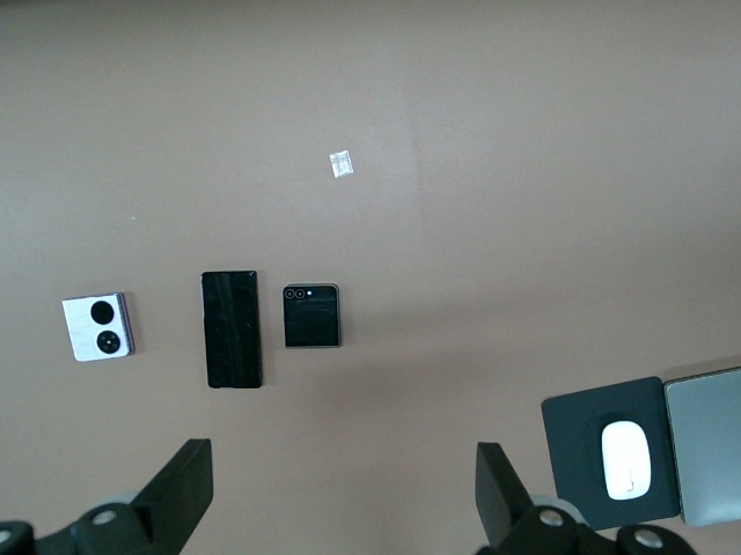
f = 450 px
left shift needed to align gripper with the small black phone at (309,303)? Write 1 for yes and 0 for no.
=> 1
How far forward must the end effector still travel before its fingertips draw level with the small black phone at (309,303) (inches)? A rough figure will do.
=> 17 in
